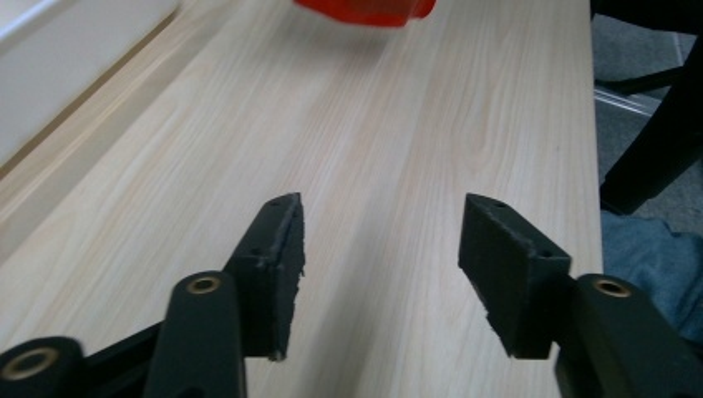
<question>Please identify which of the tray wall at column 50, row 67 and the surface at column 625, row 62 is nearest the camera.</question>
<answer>tray wall at column 50, row 67</answer>
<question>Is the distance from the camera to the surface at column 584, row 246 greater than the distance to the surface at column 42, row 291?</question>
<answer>yes</answer>
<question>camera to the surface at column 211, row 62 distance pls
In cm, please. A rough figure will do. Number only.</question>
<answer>21</answer>
